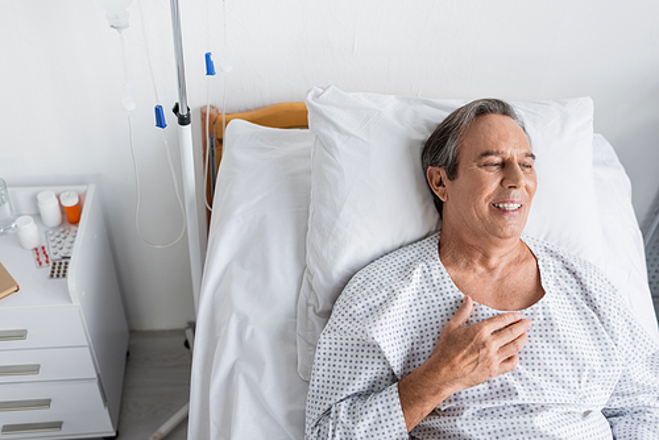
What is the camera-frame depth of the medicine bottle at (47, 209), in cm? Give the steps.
Edge pixels: (44, 190), (53, 227)
Real span across the view ≈ 10.3 cm
Span in pixels = √((53 − 44)² + (227 − 190)²) = 38 px
Focal length ≈ 560 px
Distance from the camera = focal length × real span / span in pixels = 560 × 10.3 / 38 = 151.8 cm
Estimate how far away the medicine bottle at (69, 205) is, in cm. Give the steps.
Edge pixels: (67, 190), (74, 224)
Real span across the view ≈ 9.3 cm
Span in pixels = √((74 − 67)² + (224 − 190)²) = 35 px
Distance from the camera = focal length × real span / span in pixels = 560 × 9.3 / 35 = 148.8 cm
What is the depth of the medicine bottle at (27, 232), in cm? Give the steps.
Edge pixels: (24, 215), (31, 249)
Real span across the view ≈ 9.1 cm
Span in pixels = √((31 − 24)² + (249 − 215)²) = 35 px
Distance from the camera = focal length × real span / span in pixels = 560 × 9.1 / 35 = 145.6 cm
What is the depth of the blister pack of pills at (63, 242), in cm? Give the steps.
Edge pixels: (61, 226), (61, 259)
Real span across the view ≈ 8.8 cm
Span in pixels = 259 − 226 = 33 px
Distance from the camera = focal length × real span / span in pixels = 560 × 8.8 / 33 = 149.3 cm
